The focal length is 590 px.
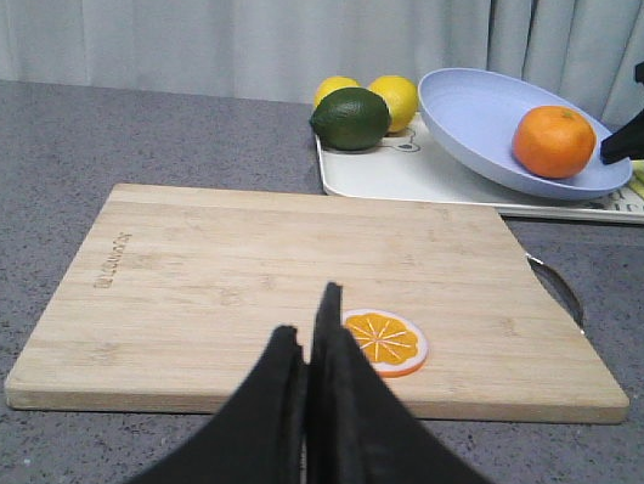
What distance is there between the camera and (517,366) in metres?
0.35

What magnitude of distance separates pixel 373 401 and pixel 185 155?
0.56 meters

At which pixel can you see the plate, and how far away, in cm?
(487, 121), 65.1 cm

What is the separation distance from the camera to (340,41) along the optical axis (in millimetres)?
778

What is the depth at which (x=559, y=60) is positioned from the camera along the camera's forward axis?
0.81 meters

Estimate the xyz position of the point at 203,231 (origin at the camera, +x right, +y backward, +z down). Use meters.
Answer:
(-0.089, -0.447, -0.008)

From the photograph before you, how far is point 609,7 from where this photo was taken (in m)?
0.78

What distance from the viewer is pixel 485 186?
60.8 cm

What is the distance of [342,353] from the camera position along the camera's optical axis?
0.10 metres

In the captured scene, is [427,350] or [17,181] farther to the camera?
[17,181]

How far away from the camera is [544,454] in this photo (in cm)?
31.2

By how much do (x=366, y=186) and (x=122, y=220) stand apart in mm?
239

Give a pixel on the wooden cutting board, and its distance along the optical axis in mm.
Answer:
(233,275), 400 mm

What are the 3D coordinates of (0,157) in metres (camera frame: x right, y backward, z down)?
(-0.306, -0.569, -0.081)

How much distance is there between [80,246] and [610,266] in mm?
418

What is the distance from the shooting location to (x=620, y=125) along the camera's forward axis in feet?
2.83

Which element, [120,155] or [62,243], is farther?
[120,155]

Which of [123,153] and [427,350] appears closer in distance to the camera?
[427,350]
